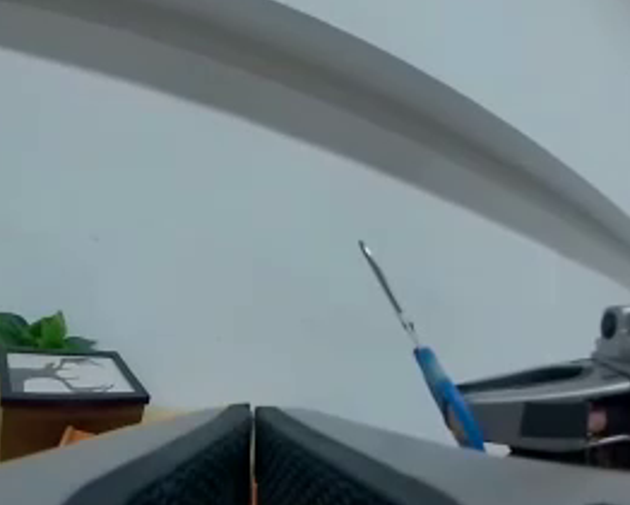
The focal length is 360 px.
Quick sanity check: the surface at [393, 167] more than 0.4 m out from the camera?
yes
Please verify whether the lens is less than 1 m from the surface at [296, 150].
yes
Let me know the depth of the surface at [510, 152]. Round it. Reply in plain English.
Estimated at 0.90 m.
